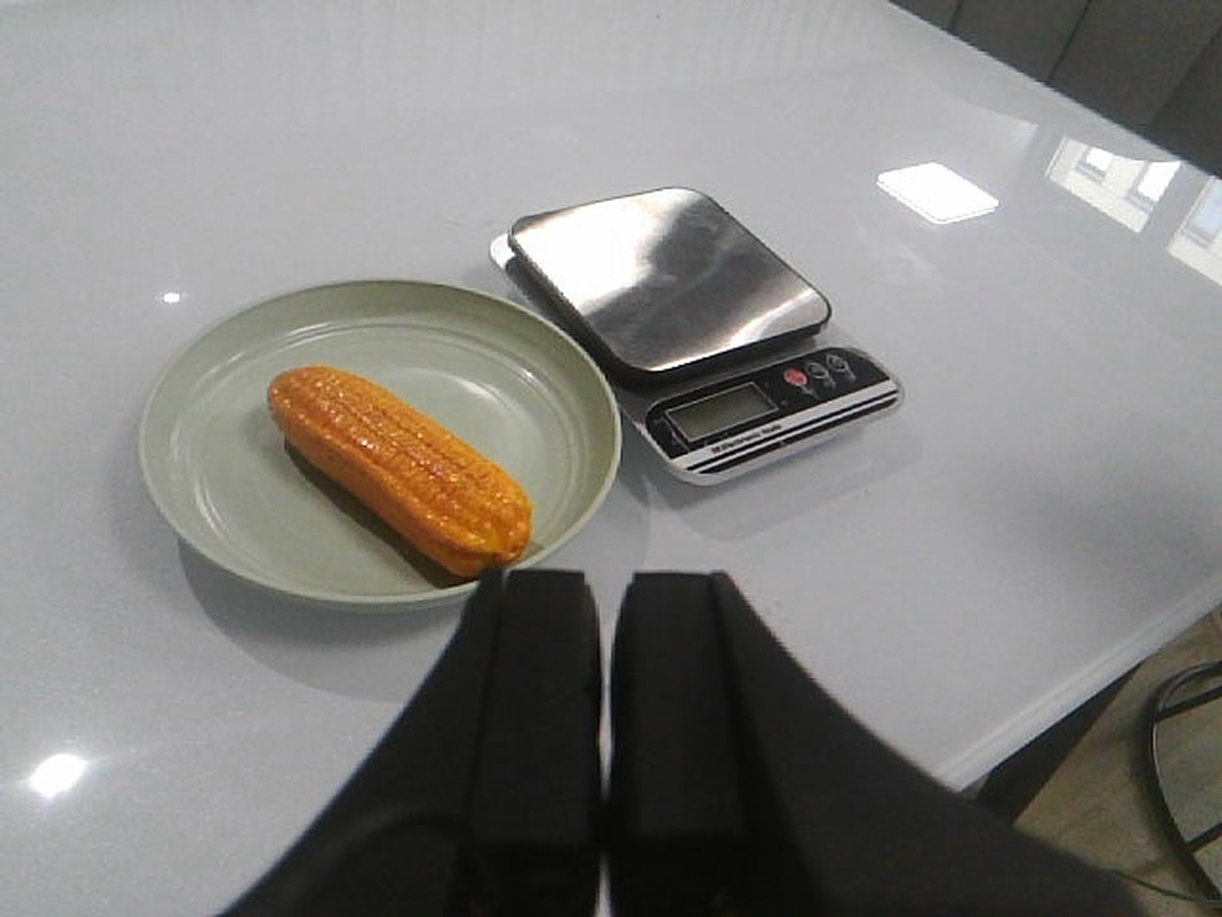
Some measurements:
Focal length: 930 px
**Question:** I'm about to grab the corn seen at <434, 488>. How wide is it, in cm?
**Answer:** approx. 4.3 centimeters

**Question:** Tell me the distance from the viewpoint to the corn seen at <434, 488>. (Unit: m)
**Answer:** approx. 0.360 meters

